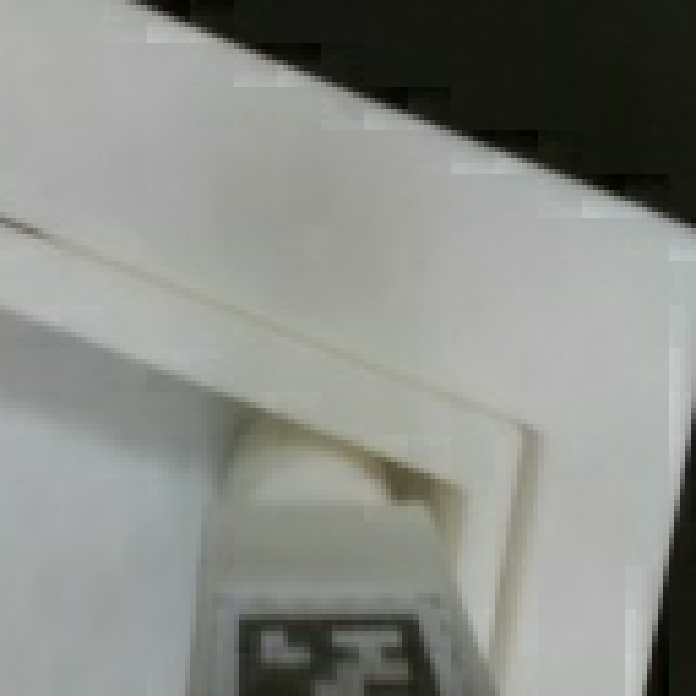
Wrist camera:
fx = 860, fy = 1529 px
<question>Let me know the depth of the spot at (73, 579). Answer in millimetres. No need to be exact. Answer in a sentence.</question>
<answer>Its depth is about 149 mm.</answer>
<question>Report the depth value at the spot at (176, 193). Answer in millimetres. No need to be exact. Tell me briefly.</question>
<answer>119 mm or so.</answer>
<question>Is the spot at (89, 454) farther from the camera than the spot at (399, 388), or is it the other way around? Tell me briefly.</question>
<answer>The spot at (89, 454), I'd say.</answer>
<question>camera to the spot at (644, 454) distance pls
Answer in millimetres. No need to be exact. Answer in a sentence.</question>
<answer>It's 127 mm away.</answer>
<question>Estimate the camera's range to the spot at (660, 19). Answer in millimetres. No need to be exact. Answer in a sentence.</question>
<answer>It's roughly 148 mm from the lens.</answer>
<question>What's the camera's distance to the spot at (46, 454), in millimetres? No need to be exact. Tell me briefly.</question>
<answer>Somewhere near 147 mm.</answer>
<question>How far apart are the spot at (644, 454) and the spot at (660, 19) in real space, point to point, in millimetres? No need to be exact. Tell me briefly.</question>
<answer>approx 45 mm</answer>
